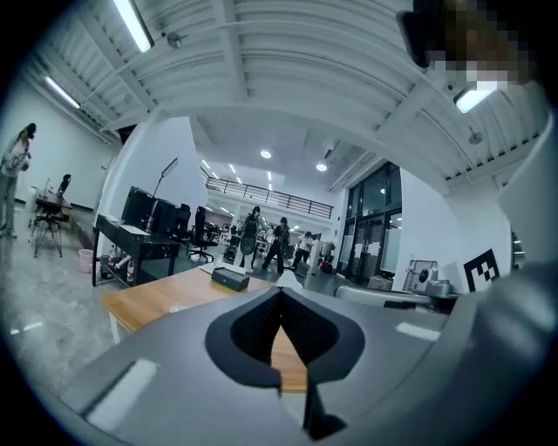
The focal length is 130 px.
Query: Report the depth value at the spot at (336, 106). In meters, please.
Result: 1.23 meters
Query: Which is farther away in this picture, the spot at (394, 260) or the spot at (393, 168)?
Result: The spot at (393, 168)
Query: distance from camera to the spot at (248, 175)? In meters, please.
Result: 6.82 meters
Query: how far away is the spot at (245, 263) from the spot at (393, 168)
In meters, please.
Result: 5.48 meters
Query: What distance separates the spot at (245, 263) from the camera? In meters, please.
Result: 2.75 meters
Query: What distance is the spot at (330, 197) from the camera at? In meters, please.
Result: 6.64 meters
